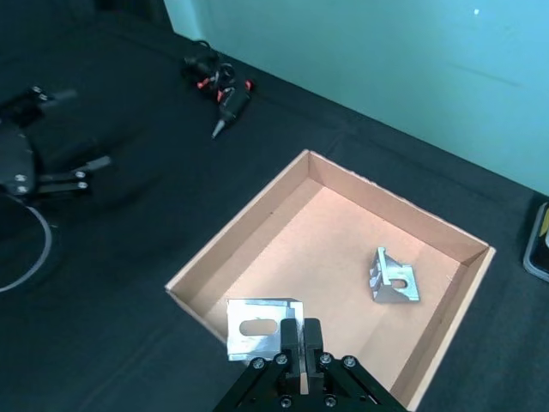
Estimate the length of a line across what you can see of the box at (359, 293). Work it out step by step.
Actual span ≈ 20.2 cm
Endpoints: (226, 225), (450, 340)
Span in the image = √((450 − 226)² + (340 − 225)²) = 252 px
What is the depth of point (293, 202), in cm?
37.1
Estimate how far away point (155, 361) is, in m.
0.28
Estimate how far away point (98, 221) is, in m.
0.37
